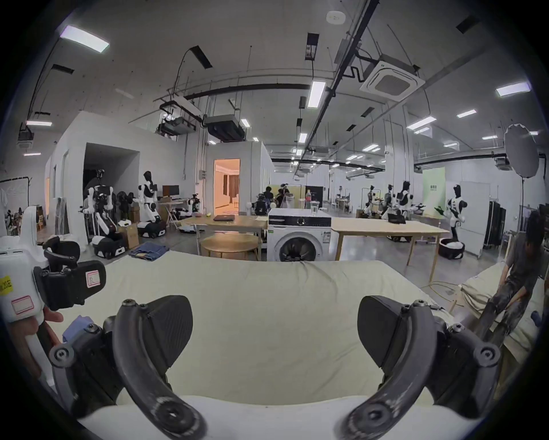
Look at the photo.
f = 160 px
Which has more distance from the camera: point (339,350) or point (273,163)?
=> point (273,163)
Depth-wise, which is further back, point (295,120) or point (228,315)?
=> point (295,120)
In this image, which is closer: point (381,244) or point (133,227)?
=> point (133,227)
What's the camera's distance to point (379,127)? Give it in metres. Just the number.
=> 5.72
Now find how far point (273,163) is from point (133,227). Give it in metres. Just the number.
=> 6.84
